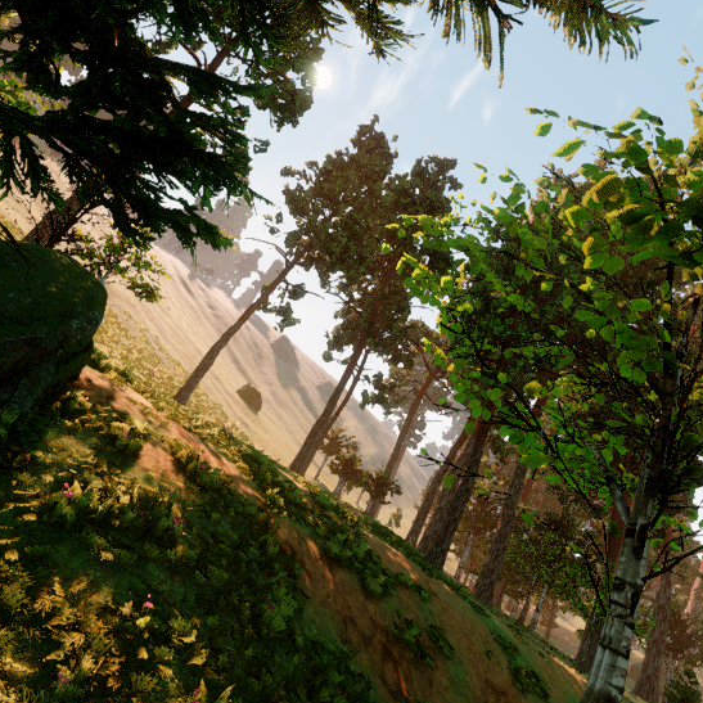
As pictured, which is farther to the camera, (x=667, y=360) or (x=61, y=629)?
(x=667, y=360)

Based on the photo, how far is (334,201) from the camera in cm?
2685

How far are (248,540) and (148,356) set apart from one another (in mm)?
26771

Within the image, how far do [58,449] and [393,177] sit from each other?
105ft

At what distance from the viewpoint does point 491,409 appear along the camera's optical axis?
20.3m

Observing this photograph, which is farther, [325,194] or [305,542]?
[325,194]

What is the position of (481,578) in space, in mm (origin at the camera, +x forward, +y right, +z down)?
(25188, 7671, 13525)

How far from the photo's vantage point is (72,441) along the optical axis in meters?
6.64

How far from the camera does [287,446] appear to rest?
58008mm

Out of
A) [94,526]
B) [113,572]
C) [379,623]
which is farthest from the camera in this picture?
[379,623]

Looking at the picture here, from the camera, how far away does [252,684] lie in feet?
17.2

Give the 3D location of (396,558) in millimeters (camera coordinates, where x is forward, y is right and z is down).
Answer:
(13666, 1432, 6734)

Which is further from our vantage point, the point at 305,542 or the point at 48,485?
the point at 305,542

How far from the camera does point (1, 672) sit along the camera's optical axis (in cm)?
364

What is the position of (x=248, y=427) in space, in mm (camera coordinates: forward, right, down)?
(43074, -10914, 7913)

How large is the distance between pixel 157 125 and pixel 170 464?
5928mm

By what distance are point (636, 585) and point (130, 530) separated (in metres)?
6.62

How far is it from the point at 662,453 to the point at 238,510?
7.12m

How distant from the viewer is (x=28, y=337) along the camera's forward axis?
600cm

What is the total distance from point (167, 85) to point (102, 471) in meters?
5.63

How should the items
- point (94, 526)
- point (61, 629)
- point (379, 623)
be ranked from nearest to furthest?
1. point (61, 629)
2. point (94, 526)
3. point (379, 623)

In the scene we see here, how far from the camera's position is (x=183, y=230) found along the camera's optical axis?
196 inches

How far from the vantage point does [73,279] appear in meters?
7.49
